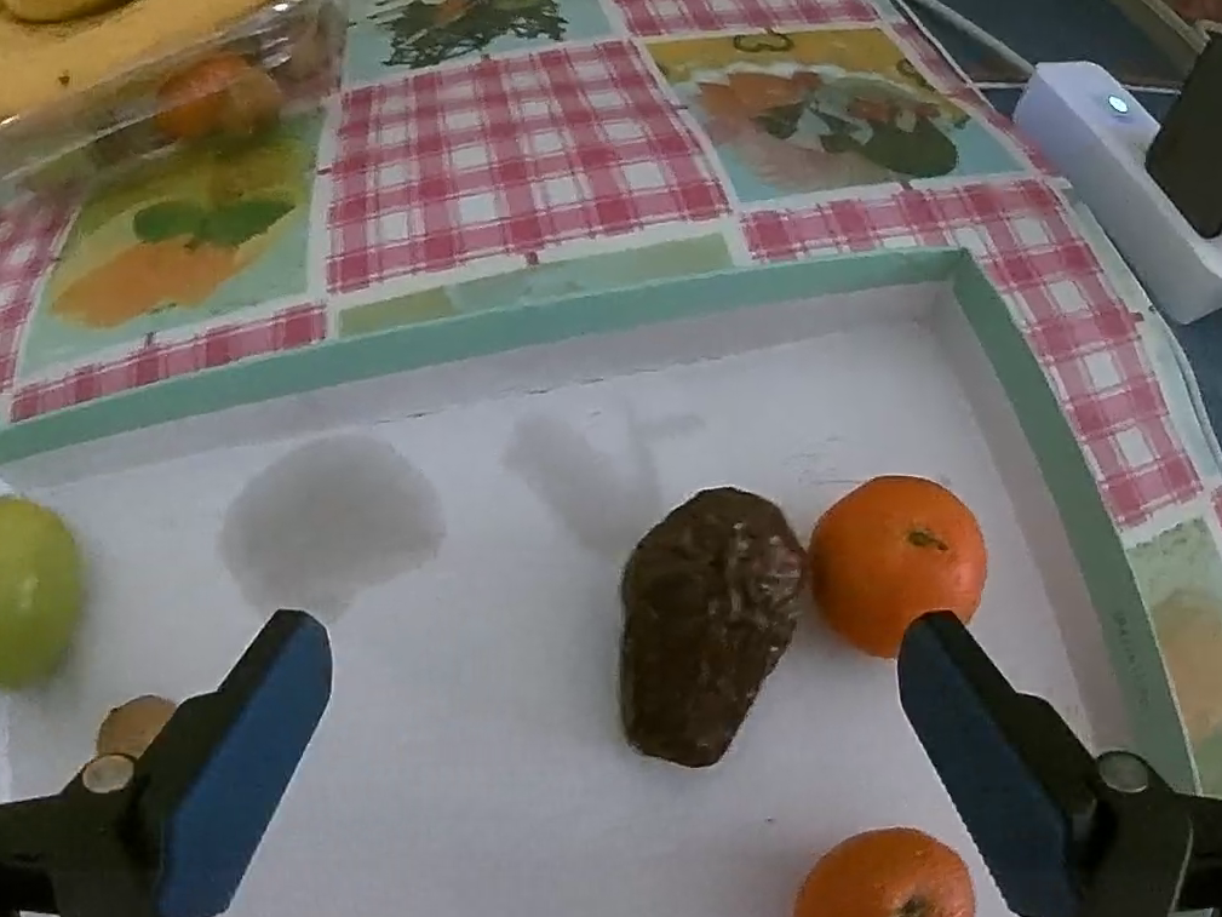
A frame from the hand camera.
Q1. If the green apple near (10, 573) slid into the wrinkled dark brown avocado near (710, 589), which way would the wrinkled dark brown avocado get knocked from the camera's view, right or left?
A1. Right.

Q2. A vertical partition drawn in the image halfway between the wrinkled dark brown avocado and the green apple splits the picture in two. Which part holds the green apple: left or right?
A2. Left.

